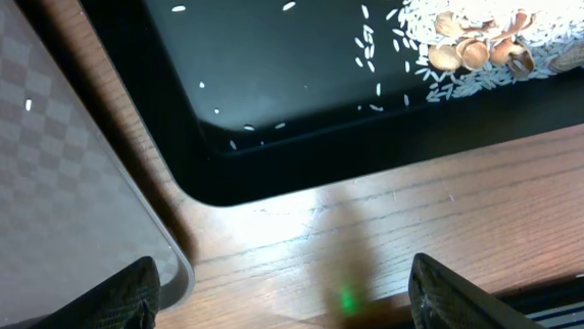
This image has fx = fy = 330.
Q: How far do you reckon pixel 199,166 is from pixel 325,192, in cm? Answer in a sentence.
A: Pixel 199,166 and pixel 325,192 sit about 8.8 centimeters from each other.
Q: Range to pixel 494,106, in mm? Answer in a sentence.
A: Relative to the camera, pixel 494,106 sits at a depth of 184 millimeters.
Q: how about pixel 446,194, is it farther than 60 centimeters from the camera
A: no
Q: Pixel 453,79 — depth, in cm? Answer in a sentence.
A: Looking through the camera, pixel 453,79 is about 18.8 centimeters away.
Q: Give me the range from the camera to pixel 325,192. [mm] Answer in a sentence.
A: The camera is separated from pixel 325,192 by 231 millimeters.
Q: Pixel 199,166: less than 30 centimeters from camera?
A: yes
